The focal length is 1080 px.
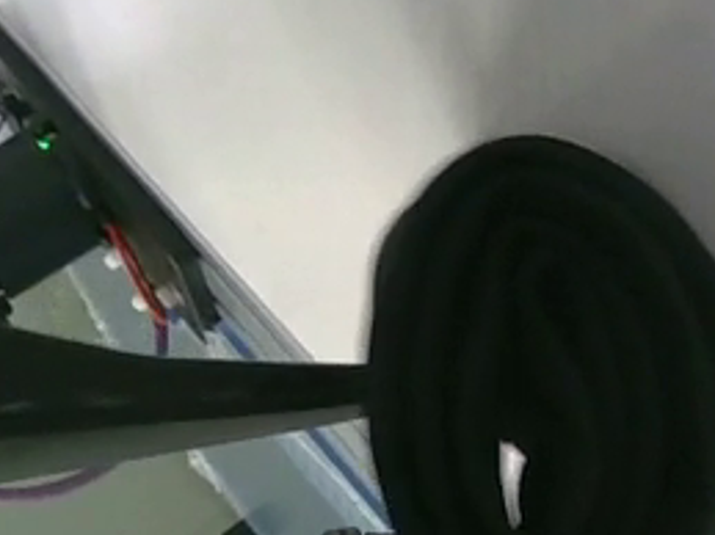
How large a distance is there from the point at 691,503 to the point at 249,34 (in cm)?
15.9

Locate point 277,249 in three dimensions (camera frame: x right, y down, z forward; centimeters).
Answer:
(-2.5, -0.4, 33.3)

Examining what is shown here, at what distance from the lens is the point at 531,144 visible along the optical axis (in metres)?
0.158

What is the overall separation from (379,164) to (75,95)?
270 millimetres

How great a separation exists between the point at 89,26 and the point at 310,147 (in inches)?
5.94

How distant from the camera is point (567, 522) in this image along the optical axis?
0.141 meters

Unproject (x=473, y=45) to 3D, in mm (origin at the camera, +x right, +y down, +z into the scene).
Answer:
(18, -34, 169)

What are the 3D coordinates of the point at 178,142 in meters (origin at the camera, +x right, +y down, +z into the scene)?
(-0.061, -0.041, 0.362)

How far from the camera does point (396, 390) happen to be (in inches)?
5.74

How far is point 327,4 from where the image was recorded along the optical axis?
0.683ft

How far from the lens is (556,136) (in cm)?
16.2

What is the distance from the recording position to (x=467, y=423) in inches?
5.64

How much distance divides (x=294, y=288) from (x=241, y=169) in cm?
4.5

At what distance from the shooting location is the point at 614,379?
146 millimetres

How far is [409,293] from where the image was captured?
0.152 metres

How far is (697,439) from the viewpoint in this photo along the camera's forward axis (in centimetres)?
14.2

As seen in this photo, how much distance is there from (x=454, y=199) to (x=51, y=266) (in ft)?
1.182
